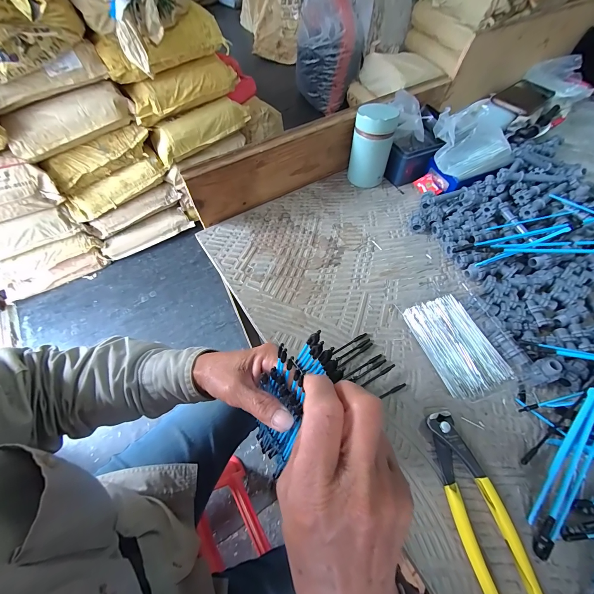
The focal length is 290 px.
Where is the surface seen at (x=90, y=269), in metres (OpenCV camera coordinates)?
(-0.936, -0.124, 1.323)

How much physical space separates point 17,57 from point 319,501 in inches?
50.35

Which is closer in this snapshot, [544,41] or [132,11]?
[544,41]

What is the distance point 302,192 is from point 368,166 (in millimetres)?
120

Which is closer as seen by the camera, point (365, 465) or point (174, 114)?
point (365, 465)

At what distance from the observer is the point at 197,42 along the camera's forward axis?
3.321 ft

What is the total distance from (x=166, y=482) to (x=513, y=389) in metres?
0.483

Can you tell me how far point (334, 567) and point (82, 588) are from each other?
167 mm

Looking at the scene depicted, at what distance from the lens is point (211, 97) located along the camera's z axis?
3.825ft

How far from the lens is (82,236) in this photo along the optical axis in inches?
47.60

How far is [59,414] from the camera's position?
0.938 feet

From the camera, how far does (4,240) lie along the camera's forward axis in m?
1.057

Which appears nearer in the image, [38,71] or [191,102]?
[38,71]

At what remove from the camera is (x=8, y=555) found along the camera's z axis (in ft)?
0.549

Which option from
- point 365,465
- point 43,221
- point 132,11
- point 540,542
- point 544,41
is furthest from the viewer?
point 43,221

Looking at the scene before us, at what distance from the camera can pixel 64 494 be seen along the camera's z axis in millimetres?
215

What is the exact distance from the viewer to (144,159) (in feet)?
3.834

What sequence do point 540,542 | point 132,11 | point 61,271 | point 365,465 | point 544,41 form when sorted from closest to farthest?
point 365,465 → point 540,542 → point 544,41 → point 132,11 → point 61,271

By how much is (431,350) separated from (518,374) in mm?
96

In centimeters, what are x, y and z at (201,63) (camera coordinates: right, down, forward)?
(-36.1, -88.0, 110.1)

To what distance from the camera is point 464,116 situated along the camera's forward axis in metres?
0.467

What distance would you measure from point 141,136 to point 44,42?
33.6cm

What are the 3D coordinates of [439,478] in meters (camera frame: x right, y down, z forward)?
(0.139, 0.177, 0.285)
